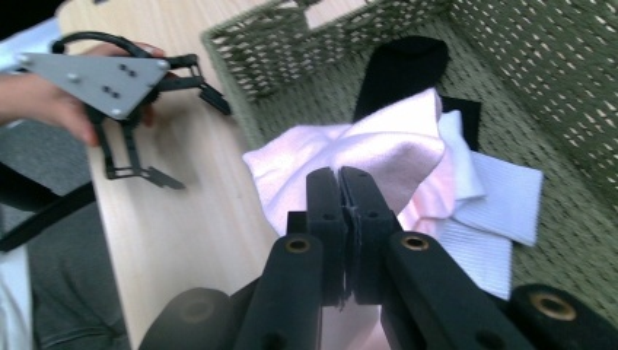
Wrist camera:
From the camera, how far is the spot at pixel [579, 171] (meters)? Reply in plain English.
The spot at pixel [579, 171] is at a depth of 0.280 m.
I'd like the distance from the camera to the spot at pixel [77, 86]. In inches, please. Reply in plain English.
Seen from the camera, the spot at pixel [77, 86] lies at a depth of 9.2 in.
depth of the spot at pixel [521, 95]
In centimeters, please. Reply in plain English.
The range from the camera to the spot at pixel [521, 95] is 30.7 cm.
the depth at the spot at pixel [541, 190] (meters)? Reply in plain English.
The spot at pixel [541, 190] lies at roughly 0.281 m from the camera.
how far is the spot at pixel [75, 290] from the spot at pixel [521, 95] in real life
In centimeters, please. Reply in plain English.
The spot at pixel [521, 95] and the spot at pixel [75, 290] sit about 57.0 cm from each other.
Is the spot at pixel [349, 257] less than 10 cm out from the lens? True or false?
True.
